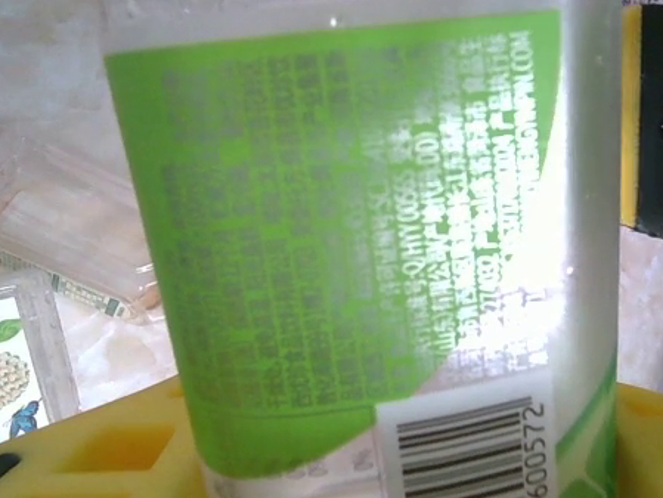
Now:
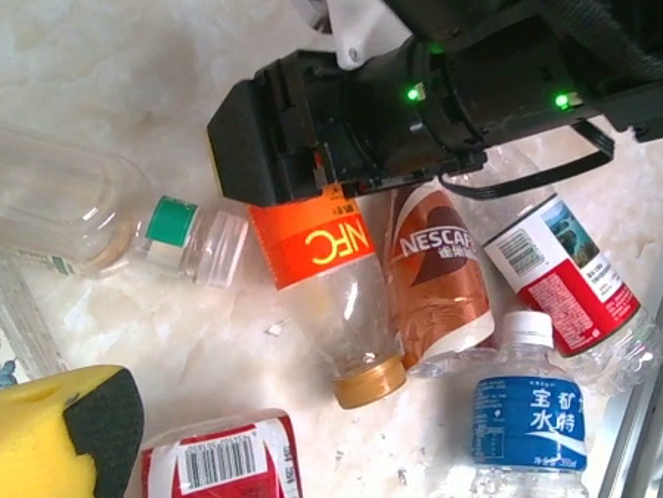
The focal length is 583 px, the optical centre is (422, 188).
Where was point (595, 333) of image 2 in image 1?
hidden
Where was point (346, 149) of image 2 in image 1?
hidden
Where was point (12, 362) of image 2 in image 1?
[36, 403]
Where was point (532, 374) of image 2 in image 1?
out of view
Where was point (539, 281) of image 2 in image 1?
hidden
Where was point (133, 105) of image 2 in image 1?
hidden
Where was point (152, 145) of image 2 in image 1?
hidden
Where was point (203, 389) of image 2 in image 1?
hidden
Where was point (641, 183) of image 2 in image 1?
[640, 332]
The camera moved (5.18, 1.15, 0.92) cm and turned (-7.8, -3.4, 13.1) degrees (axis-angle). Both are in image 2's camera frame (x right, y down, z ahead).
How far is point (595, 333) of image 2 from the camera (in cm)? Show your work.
Same point in image 1: hidden, so can't triangulate
Depth ≈ 35.7 cm
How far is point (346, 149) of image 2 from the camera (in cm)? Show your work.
Same point in image 1: hidden, so can't triangulate
Depth ≈ 25.9 cm
